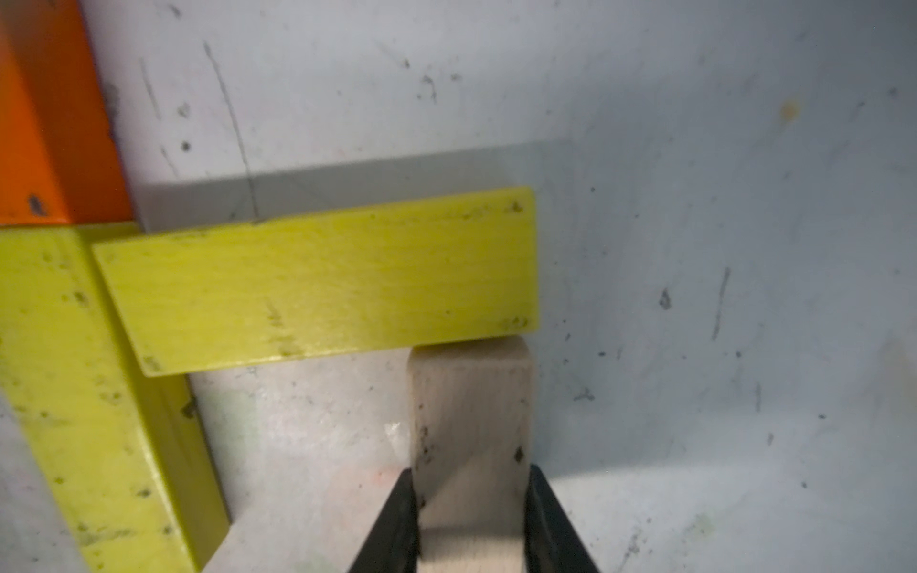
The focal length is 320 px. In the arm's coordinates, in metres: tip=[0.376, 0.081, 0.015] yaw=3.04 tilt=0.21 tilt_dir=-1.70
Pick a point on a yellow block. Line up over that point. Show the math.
Yellow block: at (412, 273)
Going straight down, the gripper lands at: (464, 481)
Offset right in the picture: about -0.011 m
Offset up in the picture: about 0.060 m
Picture right, in the arm's axes = (cos(yaw), sin(yaw)) = (cos(3.04), sin(3.04)) = (-0.995, 0.101)
Picture up, in the arm's axes = (-sin(yaw), cos(yaw)) = (-0.101, -0.995)
Move = offset right * picture right + offset up * picture up = -0.011 * (-0.995, 0.101) + 0.060 * (-0.101, -0.995) = (0.005, -0.061) m
New position = tip + move = (0.376, 0.081) + (0.005, -0.061) = (0.381, 0.020) m
Length of the move = sqrt(0.005^2 + (-0.061)^2) = 0.061 m
Lined up already (within 0.02 m)? 0.061 >= 0.02, so no
